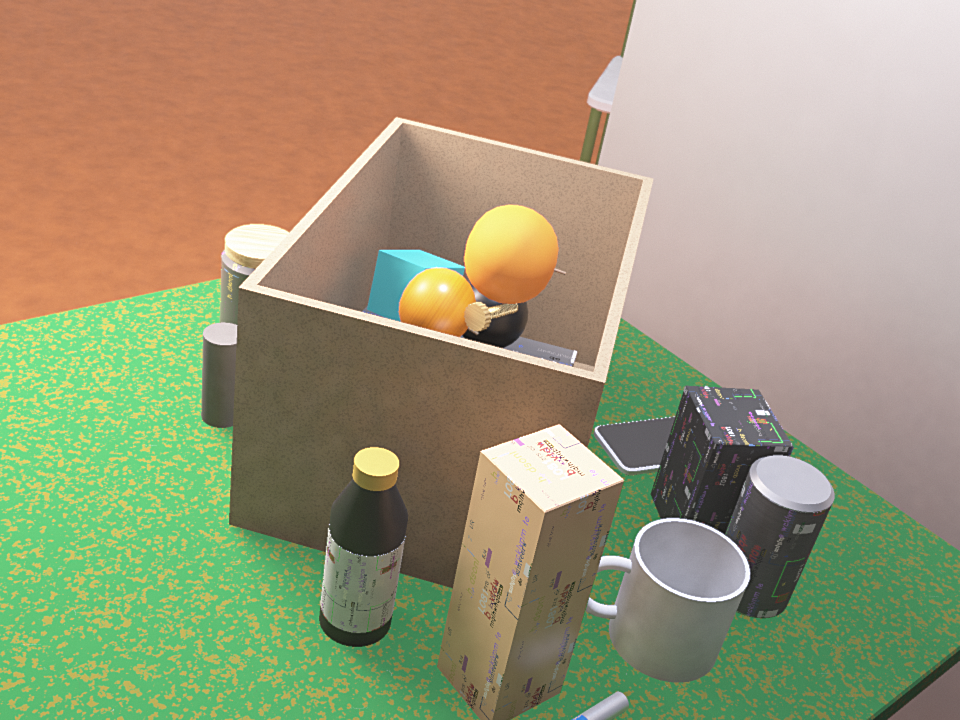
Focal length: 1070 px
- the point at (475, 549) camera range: 691 millimetres
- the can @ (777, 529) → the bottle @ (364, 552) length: 316 millimetres
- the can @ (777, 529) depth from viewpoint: 808 millimetres
